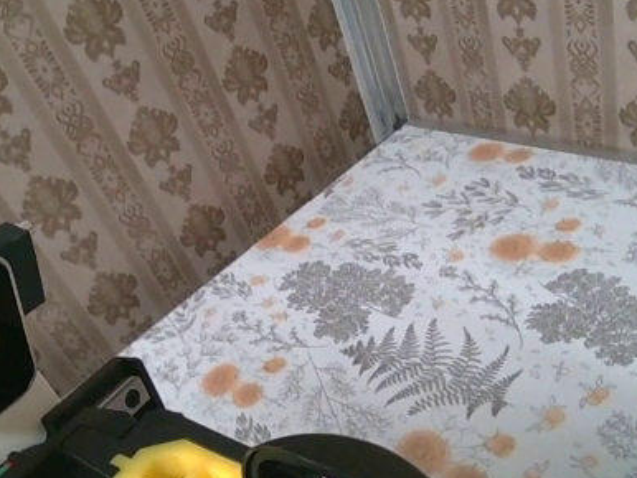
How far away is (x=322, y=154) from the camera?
2.992ft

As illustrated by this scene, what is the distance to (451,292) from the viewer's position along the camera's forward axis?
0.606 metres

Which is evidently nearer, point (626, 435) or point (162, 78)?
point (626, 435)

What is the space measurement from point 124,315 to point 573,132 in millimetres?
567

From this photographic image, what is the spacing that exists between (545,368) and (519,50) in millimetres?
397

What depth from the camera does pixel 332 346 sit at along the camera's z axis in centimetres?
59.8

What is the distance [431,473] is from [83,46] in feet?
1.748

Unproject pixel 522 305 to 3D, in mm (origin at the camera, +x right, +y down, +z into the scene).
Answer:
(174, 58, 565)

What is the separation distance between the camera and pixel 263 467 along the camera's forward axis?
0.416 feet

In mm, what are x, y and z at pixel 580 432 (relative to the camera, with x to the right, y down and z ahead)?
(182, 135, 454)

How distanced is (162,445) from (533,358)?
419 mm

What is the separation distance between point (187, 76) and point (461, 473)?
52.6 centimetres

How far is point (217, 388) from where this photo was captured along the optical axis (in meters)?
0.603

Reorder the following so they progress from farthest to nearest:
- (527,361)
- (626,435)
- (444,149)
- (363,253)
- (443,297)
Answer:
(444,149) → (363,253) → (443,297) → (527,361) → (626,435)

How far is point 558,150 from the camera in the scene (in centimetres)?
73.4

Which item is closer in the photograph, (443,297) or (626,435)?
(626,435)

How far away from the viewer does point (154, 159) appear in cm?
74.9

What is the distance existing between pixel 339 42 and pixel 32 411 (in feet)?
2.566

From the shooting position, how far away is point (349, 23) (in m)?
0.870

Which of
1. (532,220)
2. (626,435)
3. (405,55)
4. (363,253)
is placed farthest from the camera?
(405,55)

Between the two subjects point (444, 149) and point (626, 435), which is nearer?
point (626, 435)

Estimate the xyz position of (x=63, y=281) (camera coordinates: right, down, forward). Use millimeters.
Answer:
(-291, 48, 711)

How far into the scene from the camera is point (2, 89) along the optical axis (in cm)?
62.4
